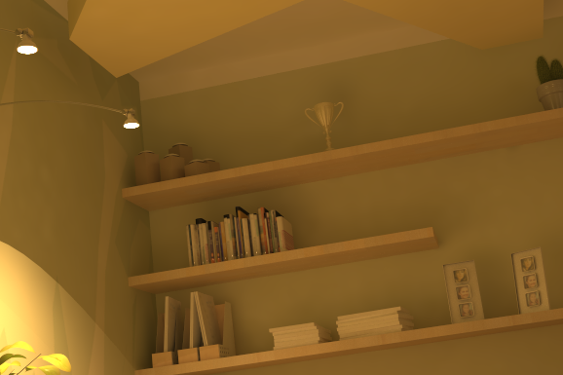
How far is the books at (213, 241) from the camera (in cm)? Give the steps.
Endpoints: (212, 221), (215, 262)
True size ≈ 18.4 cm
Size in the image = √((215 − 212)² + (262 − 221)²) = 41 px
Focal length ≈ 860 px
Depth = focal length × true size ÷ size in the image = 860 × 18.4 ÷ 41 = 386.0 cm
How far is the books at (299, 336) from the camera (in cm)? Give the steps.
Endpoints: (274, 337), (331, 336)
True size ≈ 24.3 cm
Size in the image = √((331 − 274)² + (337 − 336)²) = 57 px
Depth = focal length × true size ÷ size in the image = 860 × 24.3 ÷ 57 = 366.6 cm
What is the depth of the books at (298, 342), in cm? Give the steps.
Endpoints: (273, 345), (331, 339)
True size ≈ 24.5 cm
Size in the image = √((331 − 273)² + (345 − 339)²) = 58 px
Depth = focal length × true size ÷ size in the image = 860 × 24.5 ÷ 58 = 363.3 cm
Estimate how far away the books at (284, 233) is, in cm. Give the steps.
Endpoints: (280, 215), (285, 251)
True size ≈ 15.7 cm
Size in the image = √((285 − 280)² + (251 − 215)²) = 36 px
Depth = focal length × true size ÷ size in the image = 860 × 15.7 ÷ 36 = 375.1 cm
